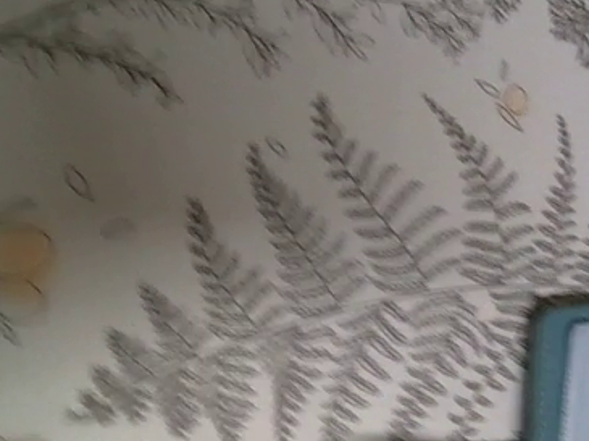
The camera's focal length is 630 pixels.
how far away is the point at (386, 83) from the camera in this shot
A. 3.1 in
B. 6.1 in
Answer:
B
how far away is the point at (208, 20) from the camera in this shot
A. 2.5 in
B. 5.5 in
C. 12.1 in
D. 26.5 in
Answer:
B
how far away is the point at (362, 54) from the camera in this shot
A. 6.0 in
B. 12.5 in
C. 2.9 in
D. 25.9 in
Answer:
A
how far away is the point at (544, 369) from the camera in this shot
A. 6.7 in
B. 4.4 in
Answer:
A
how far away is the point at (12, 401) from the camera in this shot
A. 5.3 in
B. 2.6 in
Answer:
A
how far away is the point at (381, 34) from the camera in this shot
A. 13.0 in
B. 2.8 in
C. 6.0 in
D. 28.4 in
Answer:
C
